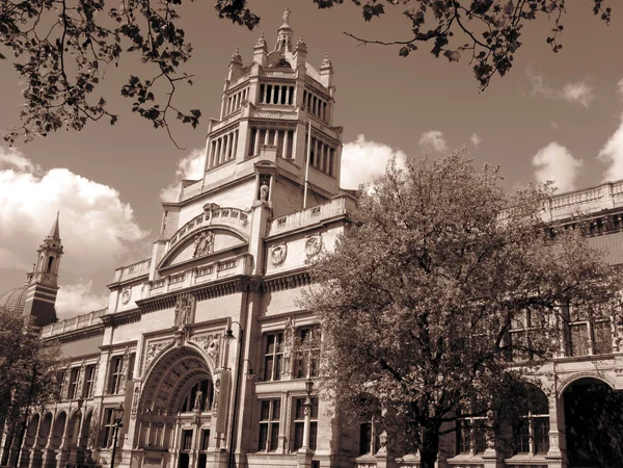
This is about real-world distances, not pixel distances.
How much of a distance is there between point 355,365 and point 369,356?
633mm

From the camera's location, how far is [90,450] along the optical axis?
167 feet

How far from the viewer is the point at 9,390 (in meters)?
50.6

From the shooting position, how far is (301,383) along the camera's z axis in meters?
36.9

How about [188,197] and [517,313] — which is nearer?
[517,313]

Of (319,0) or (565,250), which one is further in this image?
(565,250)

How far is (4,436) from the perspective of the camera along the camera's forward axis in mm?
65000

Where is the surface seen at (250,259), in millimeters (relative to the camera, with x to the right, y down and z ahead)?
(-3906, 1636, 41688)

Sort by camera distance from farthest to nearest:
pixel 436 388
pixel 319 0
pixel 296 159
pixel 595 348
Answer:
1. pixel 296 159
2. pixel 595 348
3. pixel 436 388
4. pixel 319 0

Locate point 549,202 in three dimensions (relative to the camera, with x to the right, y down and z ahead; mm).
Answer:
(11597, -1541, 31547)

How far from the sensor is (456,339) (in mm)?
21641

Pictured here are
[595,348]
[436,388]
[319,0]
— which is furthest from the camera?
[595,348]

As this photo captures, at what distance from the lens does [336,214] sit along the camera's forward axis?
37.8 m

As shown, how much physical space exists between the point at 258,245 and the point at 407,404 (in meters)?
21.1

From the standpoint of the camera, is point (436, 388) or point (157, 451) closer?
point (436, 388)

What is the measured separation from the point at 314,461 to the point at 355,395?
12.2 m

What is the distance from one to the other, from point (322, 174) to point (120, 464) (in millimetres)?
26314

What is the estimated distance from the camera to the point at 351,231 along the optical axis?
2728 centimetres

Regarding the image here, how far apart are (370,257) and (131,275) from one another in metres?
35.7

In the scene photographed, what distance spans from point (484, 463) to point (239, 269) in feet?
63.1

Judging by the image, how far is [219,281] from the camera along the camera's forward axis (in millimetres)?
42062

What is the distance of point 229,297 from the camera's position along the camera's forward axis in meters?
41.8

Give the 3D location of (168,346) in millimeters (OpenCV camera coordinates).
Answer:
(-9925, 7832, 45062)
